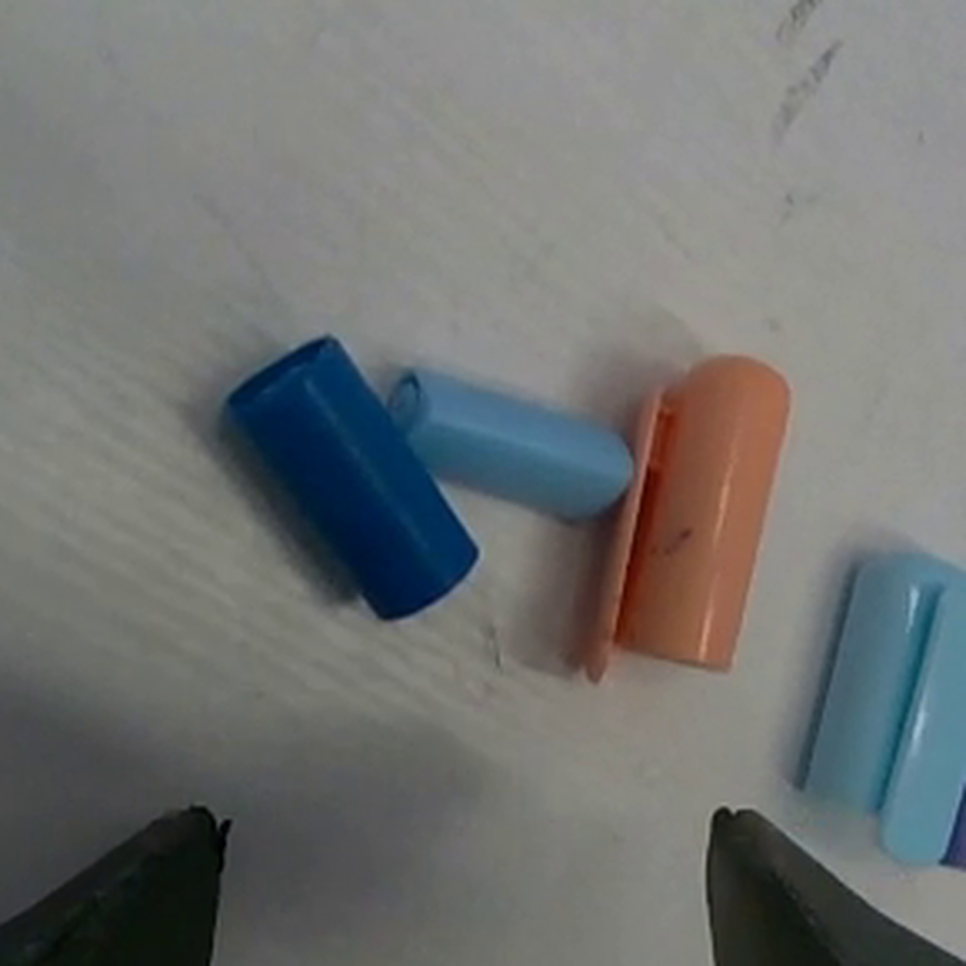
The true length of the dark blue cap at x=308, y=408, not its pixel size, is 3 cm.
